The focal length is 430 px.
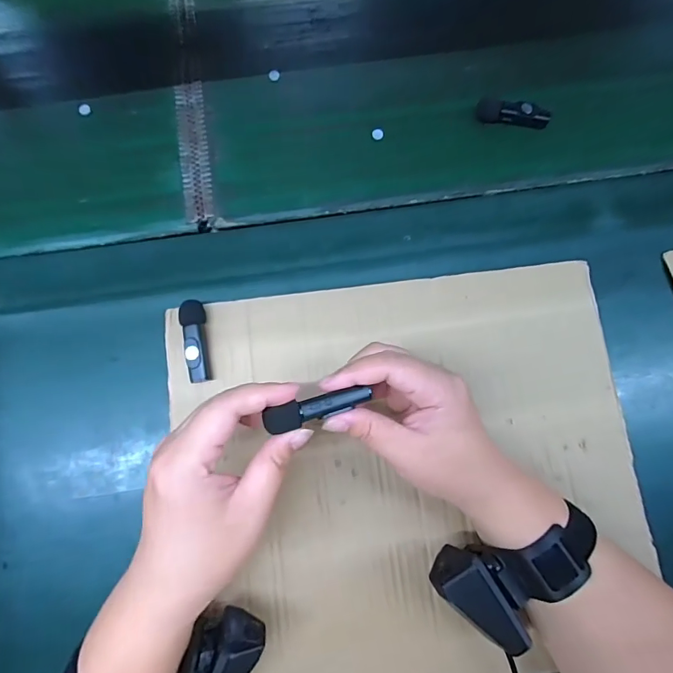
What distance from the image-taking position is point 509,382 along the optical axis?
342 millimetres

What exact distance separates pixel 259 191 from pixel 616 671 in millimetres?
423

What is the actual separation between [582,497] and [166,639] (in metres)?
0.292

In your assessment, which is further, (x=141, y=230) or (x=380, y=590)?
(x=141, y=230)

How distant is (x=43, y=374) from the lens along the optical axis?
13.68 inches

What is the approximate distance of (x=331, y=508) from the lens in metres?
0.323

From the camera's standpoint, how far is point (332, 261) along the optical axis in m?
0.362

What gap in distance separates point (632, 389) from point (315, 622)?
11.81 inches

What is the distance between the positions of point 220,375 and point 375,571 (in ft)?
0.614

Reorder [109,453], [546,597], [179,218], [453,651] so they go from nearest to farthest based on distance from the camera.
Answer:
1. [546,597]
2. [453,651]
3. [109,453]
4. [179,218]

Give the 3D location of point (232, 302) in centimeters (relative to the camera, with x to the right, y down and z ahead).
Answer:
(-8.5, -2.8, 35.3)

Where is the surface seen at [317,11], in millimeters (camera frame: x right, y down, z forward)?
(-19, -329, 436)

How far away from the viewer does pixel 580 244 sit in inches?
14.18

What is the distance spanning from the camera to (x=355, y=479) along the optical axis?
0.328 m

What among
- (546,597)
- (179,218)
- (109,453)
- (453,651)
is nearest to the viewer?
(546,597)

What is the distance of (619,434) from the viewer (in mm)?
331

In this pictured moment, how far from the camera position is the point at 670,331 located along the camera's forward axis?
1.151 feet

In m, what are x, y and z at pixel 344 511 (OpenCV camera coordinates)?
(0.006, 0.131, 0.323)

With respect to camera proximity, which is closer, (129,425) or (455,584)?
(455,584)

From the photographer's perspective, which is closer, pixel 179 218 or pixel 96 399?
pixel 96 399

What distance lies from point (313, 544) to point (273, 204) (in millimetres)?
285

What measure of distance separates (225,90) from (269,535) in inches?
15.51

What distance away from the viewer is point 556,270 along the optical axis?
35.7 cm
